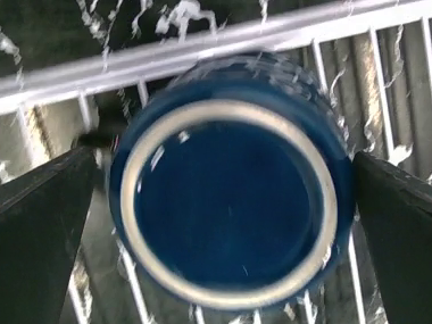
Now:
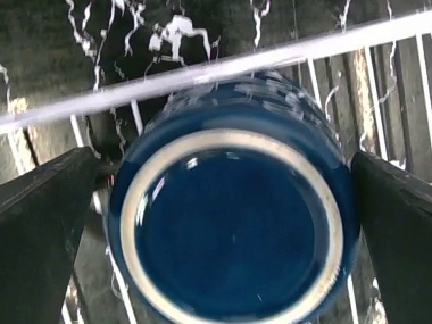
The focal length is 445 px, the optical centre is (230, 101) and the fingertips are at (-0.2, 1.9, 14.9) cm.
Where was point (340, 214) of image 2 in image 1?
[336, 192]
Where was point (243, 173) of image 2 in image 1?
[241, 145]
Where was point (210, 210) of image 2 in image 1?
[208, 183]
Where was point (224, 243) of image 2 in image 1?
[221, 215]
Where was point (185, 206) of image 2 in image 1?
[184, 178]
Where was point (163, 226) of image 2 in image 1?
[161, 197]
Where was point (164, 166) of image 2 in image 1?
[164, 136]
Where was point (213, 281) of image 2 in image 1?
[212, 251]
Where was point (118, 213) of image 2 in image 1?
[121, 182]
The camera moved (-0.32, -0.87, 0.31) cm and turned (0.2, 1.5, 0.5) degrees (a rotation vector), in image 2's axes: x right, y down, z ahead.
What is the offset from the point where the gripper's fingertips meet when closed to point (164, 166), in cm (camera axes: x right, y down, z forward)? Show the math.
Match in image 1: (164, 136)
Lens distortion: small
Corrected for the turn = (164, 136) rotated by (-0.2, -1.5, -0.5) degrees = (152, 138)
Disparity in y = 138 - 166 = -28 px
Pixels from centre = 138 - 101 = 37 px
Depth = (focal length * move down - pixels from centre * move ahead) / disparity = (445 * (-0.87) - 37 * 0.31) / (-28) = (-387.15 - 11.47) / (-28) = -398.62 / (-28) = 14.2 cm
Right of the camera = (x - centre x) * depth / focal length = (164 - 230) * 14.2 / 445 = -2.1 cm
Down from the camera = (y - centre y) * depth / focal length = (166 - 101) * 14.2 / 445 = 2.1 cm
From the fingertips = (right, down, depth) - fingertips = (-2.1, 2.1, 14.2) - (-0.2, 1.9, 14.9) = (-1.9, 0.2, -0.7) cm
Would the fingertips close on that exact spot? yes
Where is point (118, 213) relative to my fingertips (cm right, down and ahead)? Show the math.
Match in image 1: (121, 182)
Lens distortion: small
Corrected for the turn = (121, 182) rotated by (-0.2, -1.5, -0.5) degrees = (109, 185)
Disparity in y = 185 - 213 = -28 px
Pixels from centre = 185 - 101 = 84 px
Depth = (focal length * move down - pixels from centre * move ahead) / disparity = (445 * (-0.87) - 84 * 0.31) / (-28) = (-387.15 - 26.04) / (-28) = -413.19 / (-28) = 14.8 cm
Right of the camera = (x - centre x) * depth / focal length = (118 - 230) * 14.8 / 445 = -3.7 cm
Down from the camera = (y - centre y) * depth / focal length = (213 - 101) * 14.8 / 445 = 3.7 cm
From the fingertips = (right, down, depth) - fingertips = (-3.7, 3.7, 14.8) - (-0.2, 1.9, 14.9) = (-3.5, 1.8, -0.1) cm
Would the fingertips close on that exact spot? maybe
